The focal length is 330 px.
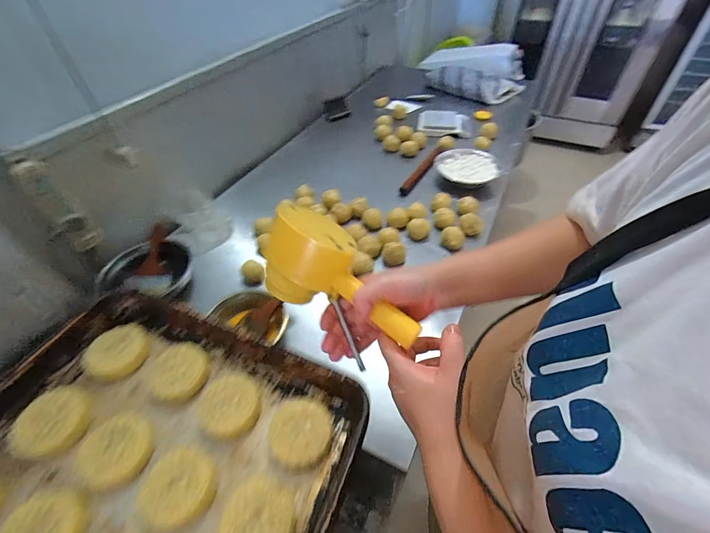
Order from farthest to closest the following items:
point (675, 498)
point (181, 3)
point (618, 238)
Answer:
point (181, 3) > point (618, 238) > point (675, 498)

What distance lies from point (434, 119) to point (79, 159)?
1.07 m

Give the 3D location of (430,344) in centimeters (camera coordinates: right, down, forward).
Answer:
(8.6, 8.9, 37.9)

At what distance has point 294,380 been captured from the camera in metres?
0.42

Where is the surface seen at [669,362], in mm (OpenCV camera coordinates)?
(163, 50, 172)

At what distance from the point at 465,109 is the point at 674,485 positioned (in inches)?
53.52

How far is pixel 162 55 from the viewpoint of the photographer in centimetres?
116.2

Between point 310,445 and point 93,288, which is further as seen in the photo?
point 93,288

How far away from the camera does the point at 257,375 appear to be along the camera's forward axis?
0.42m

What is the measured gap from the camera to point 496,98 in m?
1.37

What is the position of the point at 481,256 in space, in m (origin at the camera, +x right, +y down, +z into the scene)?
(0.142, -0.011, 0.375)

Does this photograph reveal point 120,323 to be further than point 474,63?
No

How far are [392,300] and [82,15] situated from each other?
97.9cm

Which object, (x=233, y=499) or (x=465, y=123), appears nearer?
(x=233, y=499)

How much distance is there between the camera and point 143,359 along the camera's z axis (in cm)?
42.8

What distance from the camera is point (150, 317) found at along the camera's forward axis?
0.48 m

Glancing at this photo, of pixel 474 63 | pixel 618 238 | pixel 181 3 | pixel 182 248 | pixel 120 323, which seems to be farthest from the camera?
pixel 474 63

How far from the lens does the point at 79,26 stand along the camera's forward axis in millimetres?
798

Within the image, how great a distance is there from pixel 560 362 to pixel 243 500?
308 mm

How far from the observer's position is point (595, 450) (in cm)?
19.0

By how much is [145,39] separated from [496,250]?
1.24 metres

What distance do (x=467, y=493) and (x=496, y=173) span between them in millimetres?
919

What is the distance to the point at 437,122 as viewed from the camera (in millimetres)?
1218
